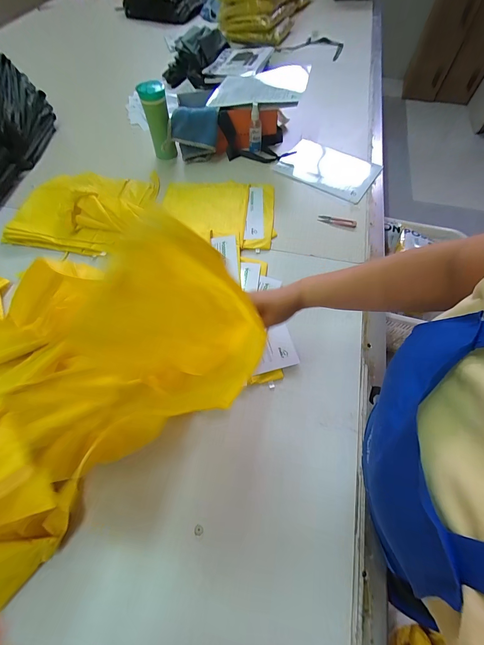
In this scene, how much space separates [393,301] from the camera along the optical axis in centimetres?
39.5

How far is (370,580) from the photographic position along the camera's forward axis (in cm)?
39.7

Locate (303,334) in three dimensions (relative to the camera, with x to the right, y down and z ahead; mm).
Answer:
(129, 24, 565)

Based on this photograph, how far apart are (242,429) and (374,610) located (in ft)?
1.003

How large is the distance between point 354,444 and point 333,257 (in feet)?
1.441

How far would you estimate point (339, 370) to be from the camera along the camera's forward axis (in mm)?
541

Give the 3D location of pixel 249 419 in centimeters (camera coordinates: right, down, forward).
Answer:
(1.4, 18.7, 51.7)

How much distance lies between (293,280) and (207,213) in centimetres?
29.4

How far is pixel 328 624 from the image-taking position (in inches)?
14.45

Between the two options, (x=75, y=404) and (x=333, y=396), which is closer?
(x=75, y=404)

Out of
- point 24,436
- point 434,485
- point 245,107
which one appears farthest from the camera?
point 245,107

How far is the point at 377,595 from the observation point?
1.275 ft

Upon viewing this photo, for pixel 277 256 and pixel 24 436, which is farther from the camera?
pixel 277 256

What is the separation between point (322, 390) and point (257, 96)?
33.89 inches

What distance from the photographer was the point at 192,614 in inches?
14.51

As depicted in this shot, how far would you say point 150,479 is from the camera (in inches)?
19.23

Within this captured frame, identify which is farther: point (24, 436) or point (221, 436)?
point (221, 436)

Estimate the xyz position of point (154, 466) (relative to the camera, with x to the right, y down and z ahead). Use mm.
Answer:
(-162, 265, 499)

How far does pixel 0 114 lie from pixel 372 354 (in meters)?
1.235

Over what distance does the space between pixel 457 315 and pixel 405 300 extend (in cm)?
14.5

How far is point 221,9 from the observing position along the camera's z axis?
4.200ft

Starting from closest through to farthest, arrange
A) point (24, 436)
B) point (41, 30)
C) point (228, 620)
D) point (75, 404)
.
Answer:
point (24, 436) → point (75, 404) → point (228, 620) → point (41, 30)

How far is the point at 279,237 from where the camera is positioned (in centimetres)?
72.6
